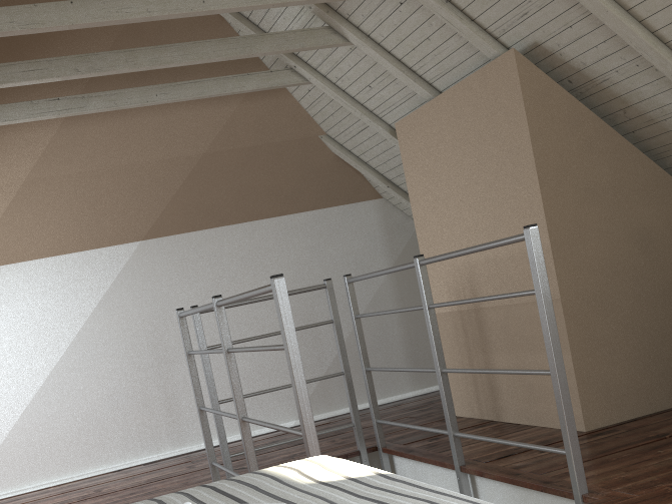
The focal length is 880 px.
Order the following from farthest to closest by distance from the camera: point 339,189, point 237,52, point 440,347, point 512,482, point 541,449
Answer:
point 339,189 → point 237,52 → point 440,347 → point 512,482 → point 541,449

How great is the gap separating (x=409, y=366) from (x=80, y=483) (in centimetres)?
220

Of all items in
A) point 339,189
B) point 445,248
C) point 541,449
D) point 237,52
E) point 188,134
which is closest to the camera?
point 541,449

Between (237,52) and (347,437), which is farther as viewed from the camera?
(347,437)

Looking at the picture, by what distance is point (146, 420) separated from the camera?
5104 millimetres

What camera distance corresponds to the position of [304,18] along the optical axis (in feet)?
14.3

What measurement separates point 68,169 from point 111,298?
0.78 metres

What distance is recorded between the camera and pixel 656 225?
3748 mm

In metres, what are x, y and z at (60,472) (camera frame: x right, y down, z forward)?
(-1.59, 1.26, 4.90)

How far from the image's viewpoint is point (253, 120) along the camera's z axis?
5148mm

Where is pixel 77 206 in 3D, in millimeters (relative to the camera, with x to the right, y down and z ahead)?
(-1456, -253, 4956)

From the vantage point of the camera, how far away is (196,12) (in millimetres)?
3397

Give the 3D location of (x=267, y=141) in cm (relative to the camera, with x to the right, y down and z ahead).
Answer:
(-40, -64, 525)

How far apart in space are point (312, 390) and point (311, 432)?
3136 mm

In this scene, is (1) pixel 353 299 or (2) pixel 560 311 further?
(1) pixel 353 299

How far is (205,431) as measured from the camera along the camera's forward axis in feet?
12.5

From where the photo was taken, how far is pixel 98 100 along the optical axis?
14.5 feet

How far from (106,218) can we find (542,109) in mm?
2599

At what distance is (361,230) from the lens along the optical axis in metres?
5.72

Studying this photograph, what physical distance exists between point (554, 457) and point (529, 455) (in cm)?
13

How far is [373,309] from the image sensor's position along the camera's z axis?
5678 millimetres

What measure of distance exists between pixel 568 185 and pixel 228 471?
1777mm

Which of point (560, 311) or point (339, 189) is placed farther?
point (339, 189)
